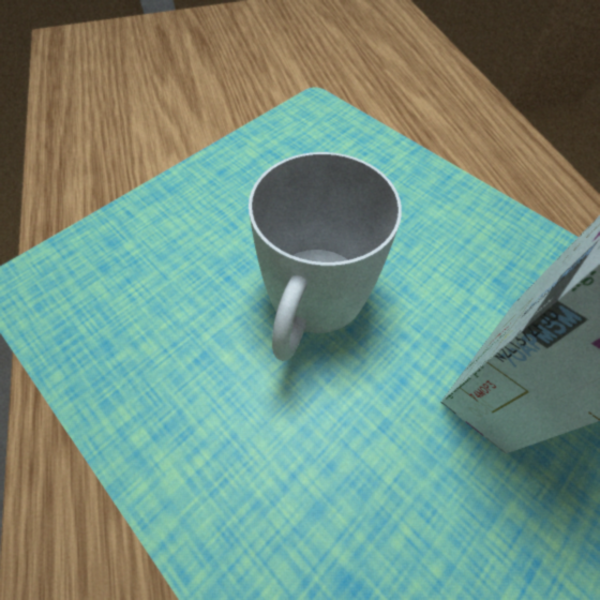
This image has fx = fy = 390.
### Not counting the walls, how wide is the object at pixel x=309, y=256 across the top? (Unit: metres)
0.082

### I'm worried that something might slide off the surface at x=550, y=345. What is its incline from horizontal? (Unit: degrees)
90

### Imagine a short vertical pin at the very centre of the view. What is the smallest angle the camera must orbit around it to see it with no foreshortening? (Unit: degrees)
60

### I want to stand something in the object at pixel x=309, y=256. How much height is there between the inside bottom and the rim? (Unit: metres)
0.088

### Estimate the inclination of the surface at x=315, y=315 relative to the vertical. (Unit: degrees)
5

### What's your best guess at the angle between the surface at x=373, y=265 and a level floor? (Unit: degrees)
89

